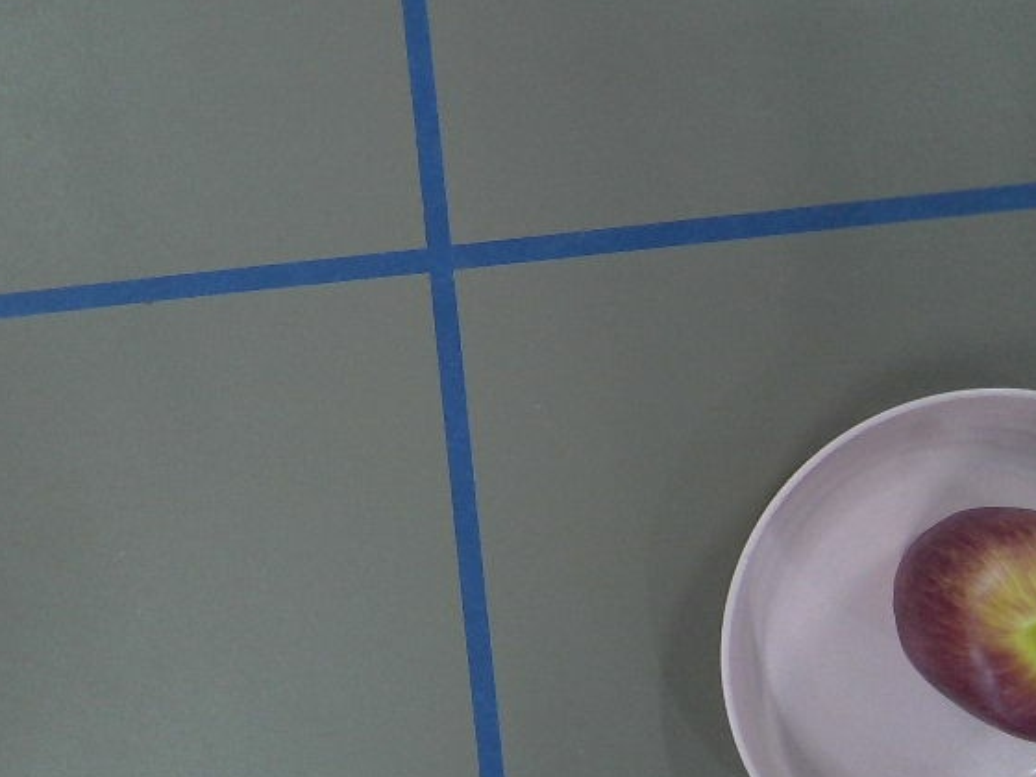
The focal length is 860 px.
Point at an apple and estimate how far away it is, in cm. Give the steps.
Position in the image: (999, 618)
Edges: (990, 507), (990, 724)
Size in the image = 724 - 507 = 217 px
Physical size ≈ 7.2 cm
Distance from the camera = focal length × physical size / size in the image = 860 × 7.2 / 217 = 28.5 cm
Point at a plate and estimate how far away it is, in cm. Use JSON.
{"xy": [811, 683], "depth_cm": 34.2}
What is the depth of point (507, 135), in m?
0.350
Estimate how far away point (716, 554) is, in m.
0.349
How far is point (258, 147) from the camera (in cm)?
35.6
